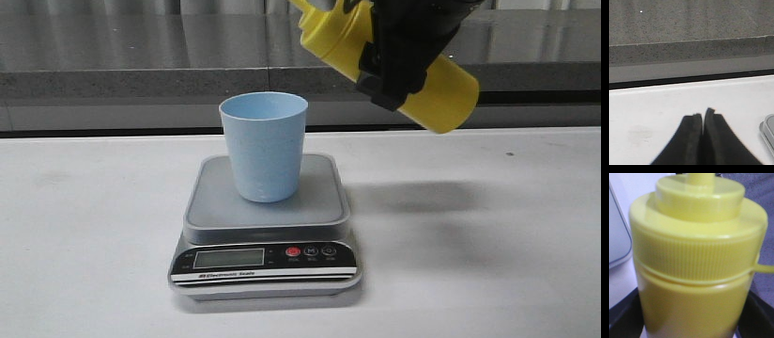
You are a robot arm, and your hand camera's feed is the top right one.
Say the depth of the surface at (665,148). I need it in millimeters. 94 mm
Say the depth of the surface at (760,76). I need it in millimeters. 633 mm
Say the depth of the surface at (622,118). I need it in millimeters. 519 mm
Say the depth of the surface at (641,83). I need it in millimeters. 597 mm
